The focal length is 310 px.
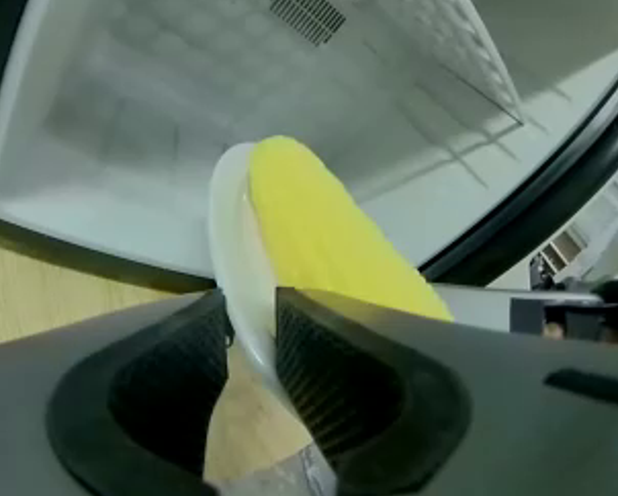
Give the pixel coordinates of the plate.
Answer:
[234,224]

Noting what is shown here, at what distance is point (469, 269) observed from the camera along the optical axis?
0.335 meters

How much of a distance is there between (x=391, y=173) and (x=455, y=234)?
4.30 inches

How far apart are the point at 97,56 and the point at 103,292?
227mm

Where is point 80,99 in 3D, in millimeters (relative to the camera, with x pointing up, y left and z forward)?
(114, 191, 193)

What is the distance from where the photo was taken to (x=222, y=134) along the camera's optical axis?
0.342 metres

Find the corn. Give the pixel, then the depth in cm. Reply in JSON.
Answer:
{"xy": [330, 246], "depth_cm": 13.8}

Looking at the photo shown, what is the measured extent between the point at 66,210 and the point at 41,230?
0.021 metres

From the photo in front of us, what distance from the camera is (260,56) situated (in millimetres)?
292

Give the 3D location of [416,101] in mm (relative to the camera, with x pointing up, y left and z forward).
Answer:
(177, -144, 363)

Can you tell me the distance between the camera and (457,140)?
1.071 feet

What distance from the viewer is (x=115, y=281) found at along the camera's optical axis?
22.0cm

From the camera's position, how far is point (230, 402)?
24.7cm

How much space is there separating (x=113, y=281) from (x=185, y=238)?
68 mm

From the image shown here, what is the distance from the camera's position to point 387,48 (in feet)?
1.084

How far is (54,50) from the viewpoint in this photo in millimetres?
89

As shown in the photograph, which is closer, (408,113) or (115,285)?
(115,285)

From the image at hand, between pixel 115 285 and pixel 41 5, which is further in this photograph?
pixel 115 285

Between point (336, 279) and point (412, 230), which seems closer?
point (336, 279)
